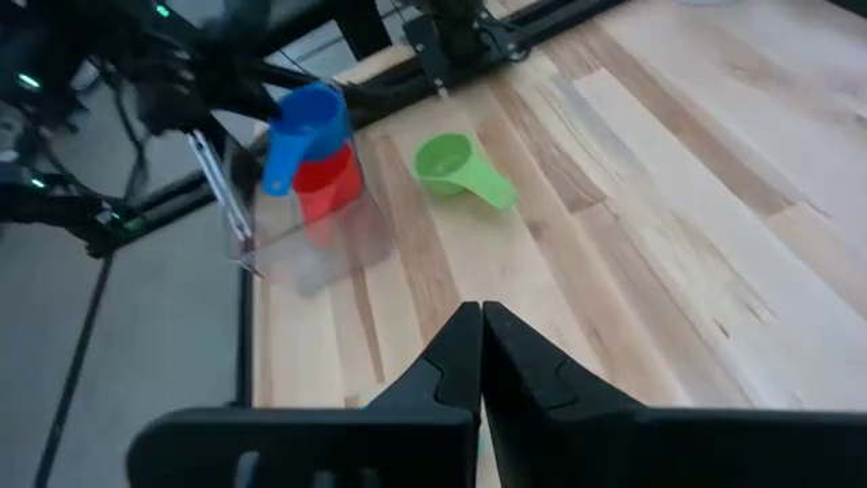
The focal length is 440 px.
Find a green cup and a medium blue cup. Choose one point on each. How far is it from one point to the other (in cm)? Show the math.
Green cup: at (453, 170), depth ≈ 49.9 cm
Medium blue cup: at (308, 134), depth ≈ 45.5 cm
Gap across the image ≈ 15.6 cm
Depth gap = 49.9 − 45.5 = 4.4 cm
Straight-line distance = √(gap across the image² + depth gap²) = √(15.6² + 4.4²) = 16.2 cm
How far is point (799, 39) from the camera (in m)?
0.458
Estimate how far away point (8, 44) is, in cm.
33.1
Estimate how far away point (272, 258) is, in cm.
48.3
